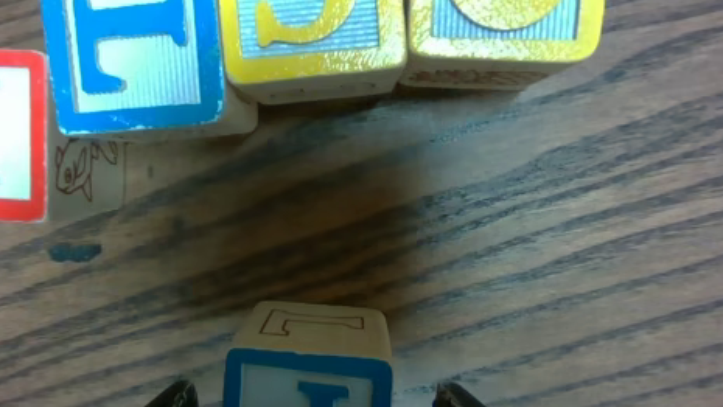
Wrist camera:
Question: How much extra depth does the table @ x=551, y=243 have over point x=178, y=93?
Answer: Looks like 1.3 in.

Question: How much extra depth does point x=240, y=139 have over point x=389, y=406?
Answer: Looks like 1.0 in.

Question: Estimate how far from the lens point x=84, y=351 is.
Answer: Point x=84, y=351 sits about 4.5 in away.

